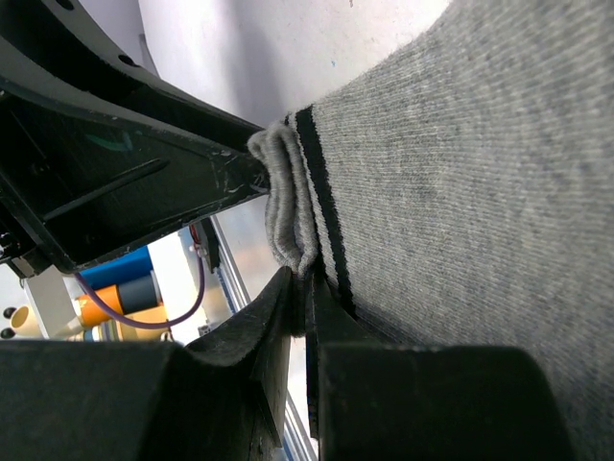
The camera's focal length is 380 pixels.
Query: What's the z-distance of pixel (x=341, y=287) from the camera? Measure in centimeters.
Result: ~12.6 cm
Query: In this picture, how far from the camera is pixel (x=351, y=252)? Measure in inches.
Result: ~4.5 in
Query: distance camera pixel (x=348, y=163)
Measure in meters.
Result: ~0.103 m
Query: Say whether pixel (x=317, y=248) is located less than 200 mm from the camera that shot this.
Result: yes
